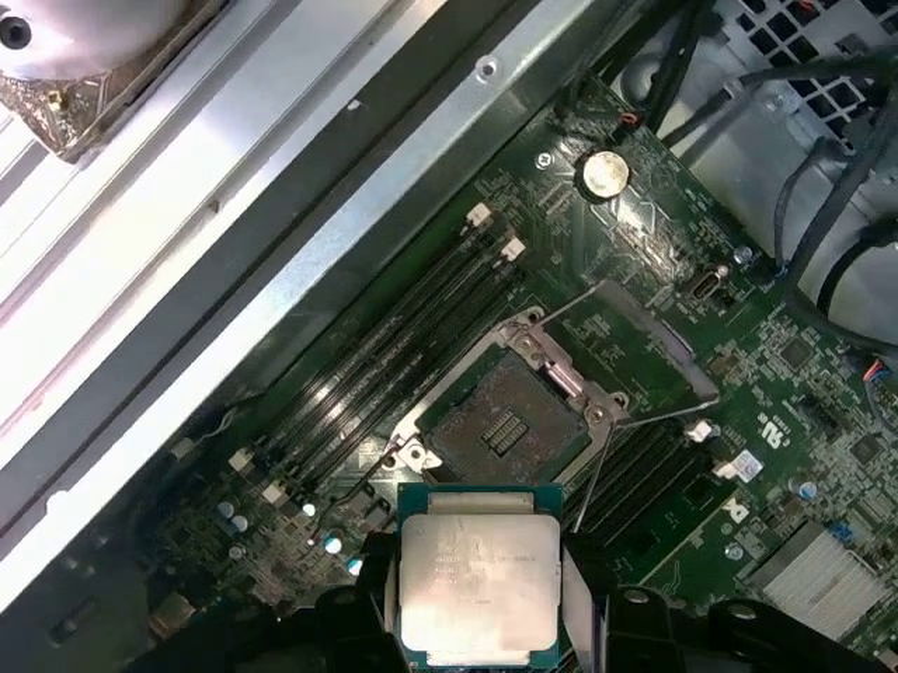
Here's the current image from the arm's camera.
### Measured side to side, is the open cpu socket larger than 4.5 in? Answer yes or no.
No

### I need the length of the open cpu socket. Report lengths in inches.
5.3 in

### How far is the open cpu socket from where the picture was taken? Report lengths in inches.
10.2 in

